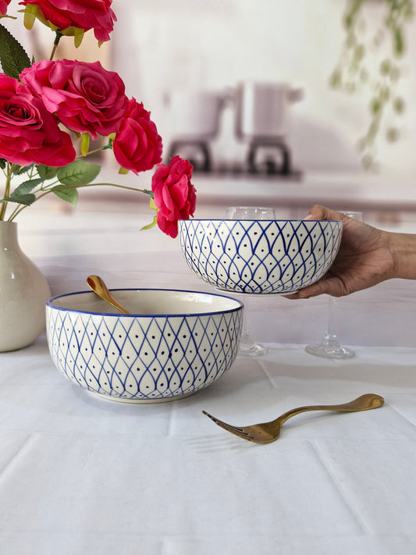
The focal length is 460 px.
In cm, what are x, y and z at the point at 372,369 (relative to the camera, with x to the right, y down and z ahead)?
(28, 16, 78)

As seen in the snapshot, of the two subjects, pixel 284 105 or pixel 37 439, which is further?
pixel 284 105

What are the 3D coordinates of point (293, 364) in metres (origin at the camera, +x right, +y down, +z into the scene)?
(0.15, 0.15, 0.80)

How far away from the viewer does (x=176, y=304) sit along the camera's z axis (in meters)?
0.71

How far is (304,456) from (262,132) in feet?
2.23

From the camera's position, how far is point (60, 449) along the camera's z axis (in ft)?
1.49

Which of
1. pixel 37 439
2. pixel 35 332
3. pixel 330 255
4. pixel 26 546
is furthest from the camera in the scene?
pixel 35 332

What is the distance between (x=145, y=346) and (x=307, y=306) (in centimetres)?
53

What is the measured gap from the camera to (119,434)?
491 mm

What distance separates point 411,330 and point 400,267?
0.65ft

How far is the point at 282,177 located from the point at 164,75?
12.6 inches

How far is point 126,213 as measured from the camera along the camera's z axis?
38.5 inches

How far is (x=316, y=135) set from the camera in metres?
0.94

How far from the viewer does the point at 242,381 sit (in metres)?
0.69

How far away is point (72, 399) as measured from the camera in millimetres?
597

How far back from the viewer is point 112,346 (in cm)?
51

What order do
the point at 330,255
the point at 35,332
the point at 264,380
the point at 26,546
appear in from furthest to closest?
the point at 35,332, the point at 264,380, the point at 330,255, the point at 26,546

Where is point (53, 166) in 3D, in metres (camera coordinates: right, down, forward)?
(-0.23, -0.17, 0.69)

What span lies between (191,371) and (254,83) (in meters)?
0.65

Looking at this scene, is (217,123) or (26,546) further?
(217,123)

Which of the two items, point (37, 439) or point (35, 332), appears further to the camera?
point (35, 332)

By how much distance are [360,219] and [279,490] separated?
61 centimetres

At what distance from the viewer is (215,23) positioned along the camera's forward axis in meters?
0.93
